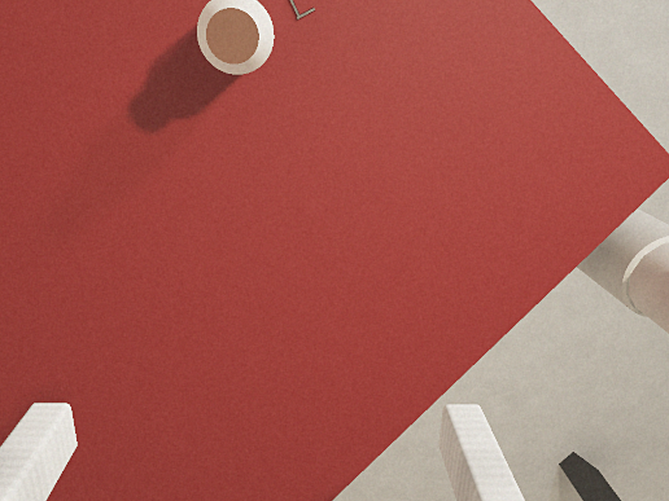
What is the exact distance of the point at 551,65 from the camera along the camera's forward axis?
48.6 cm

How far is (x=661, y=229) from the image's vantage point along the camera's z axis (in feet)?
1.831

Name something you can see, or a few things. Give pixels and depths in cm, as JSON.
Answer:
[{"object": "bottle", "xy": [235, 33], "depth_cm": 32.1}]

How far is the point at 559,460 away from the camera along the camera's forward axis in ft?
6.401

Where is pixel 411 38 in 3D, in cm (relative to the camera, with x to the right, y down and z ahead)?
(6.3, -17.3, 46.4)

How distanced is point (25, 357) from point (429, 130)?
435 mm

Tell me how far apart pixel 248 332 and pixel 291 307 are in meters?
0.049

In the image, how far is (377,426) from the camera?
61.2cm

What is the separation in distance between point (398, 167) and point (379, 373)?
219mm

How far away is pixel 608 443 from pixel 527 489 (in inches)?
12.73

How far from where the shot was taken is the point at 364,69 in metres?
0.469

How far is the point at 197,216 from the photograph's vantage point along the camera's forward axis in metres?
0.499

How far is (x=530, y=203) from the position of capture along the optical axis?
533 mm

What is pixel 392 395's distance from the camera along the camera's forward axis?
59.8cm

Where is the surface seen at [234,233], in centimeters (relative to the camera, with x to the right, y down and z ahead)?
(-9.2, -1.5, 50.9)
